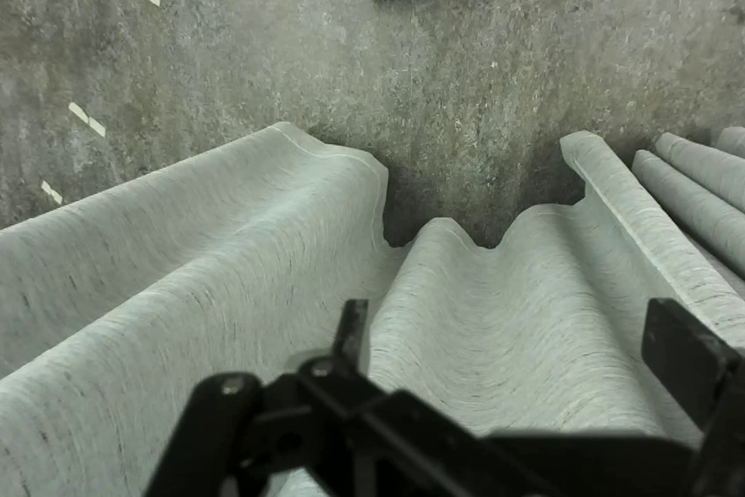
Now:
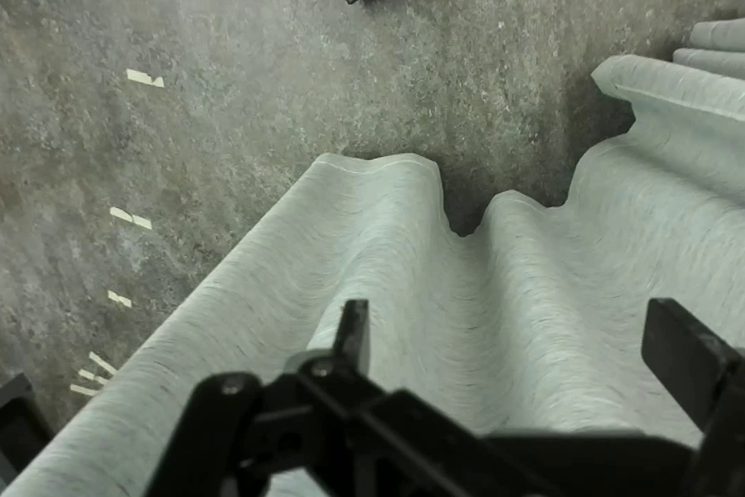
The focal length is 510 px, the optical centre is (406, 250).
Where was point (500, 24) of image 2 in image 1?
[493, 64]
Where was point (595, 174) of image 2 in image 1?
[522, 231]
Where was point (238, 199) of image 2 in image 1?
[196, 138]
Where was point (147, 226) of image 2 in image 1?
[101, 132]
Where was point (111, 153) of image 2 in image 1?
[88, 51]
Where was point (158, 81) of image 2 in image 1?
[156, 0]
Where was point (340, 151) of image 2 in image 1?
[308, 128]
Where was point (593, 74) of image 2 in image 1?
[561, 141]
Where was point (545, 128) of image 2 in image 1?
[504, 175]
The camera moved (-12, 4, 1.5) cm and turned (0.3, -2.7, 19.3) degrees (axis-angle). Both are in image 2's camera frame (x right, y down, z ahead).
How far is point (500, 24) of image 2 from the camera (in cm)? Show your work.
In image 1: (493, 64)
Lens distortion: small
With the camera's turn undone = (493, 64) rotated by (-0.3, 2.7, -19.3) degrees = (451, 43)
Parallax in x = 451 − 500 = -49 px
Pixels from centre = 451 − 406 = 45 px
Depth = (focal length × move right − pixels from centre × move ahead) ÷ parallax = (510 × (-12) − 45 × 1.5) ÷ (-49) = (-6120 − 67.5) ÷ (-49) = -6187.5 ÷ (-49) = 126.3 cm
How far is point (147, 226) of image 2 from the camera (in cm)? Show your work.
In image 1: (101, 132)
Lens distortion: small
With the camera's turn undone = (101, 132) rotated by (-0.3, 2.7, -19.3) degrees = (112, 238)
Parallax in x = 112 − 147 = -35 px
Pixels from centre = 112 − 406 = -294 px
Depth = (focal length × move right − pixels from centre × move ahead) ÷ parallax = (510 × (-12) − (-294) × 1.5) ÷ (-35) = (-6120 − (-441)) ÷ (-35) = -5679 ÷ (-35) = 162.3 cm
